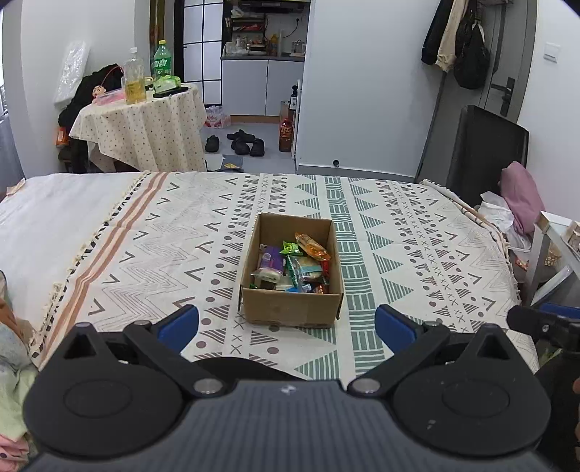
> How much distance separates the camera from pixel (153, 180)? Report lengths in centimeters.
Around 79.4 cm.
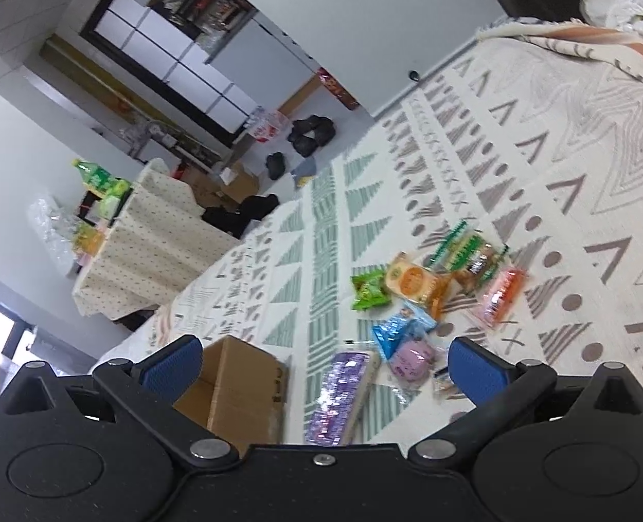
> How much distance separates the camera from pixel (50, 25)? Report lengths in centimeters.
Around 218.4 cm.
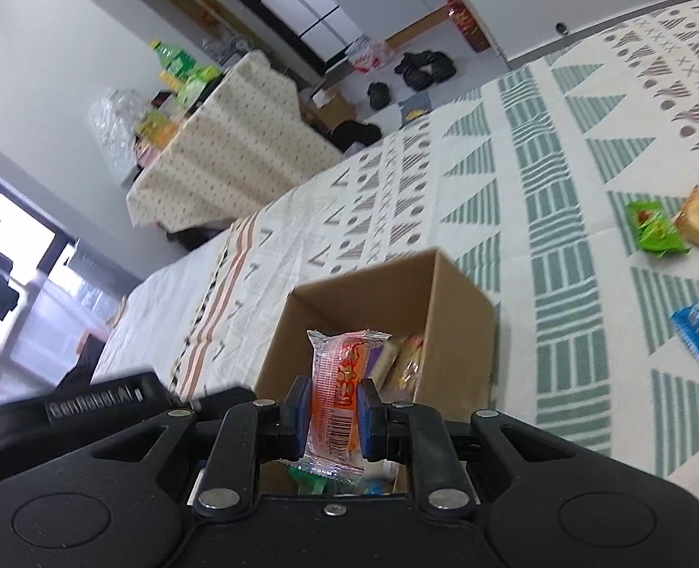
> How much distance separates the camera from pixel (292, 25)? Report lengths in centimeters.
Around 263.2 cm.
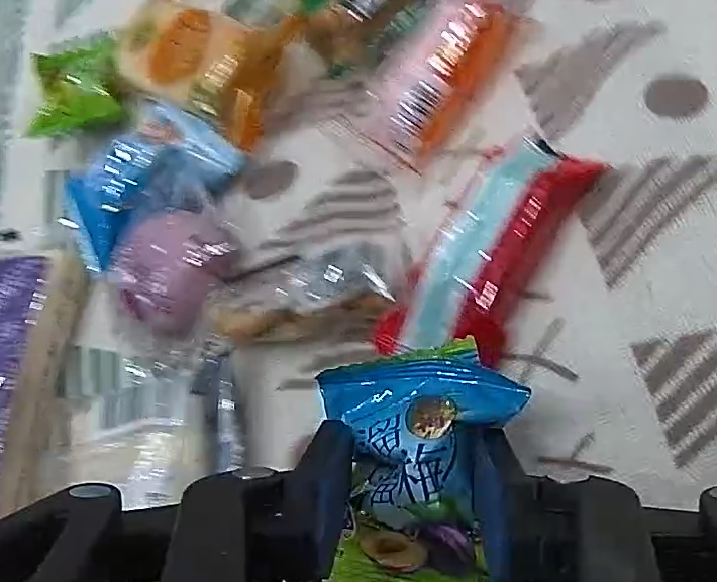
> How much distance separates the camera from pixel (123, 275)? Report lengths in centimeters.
Around 21.5 cm.
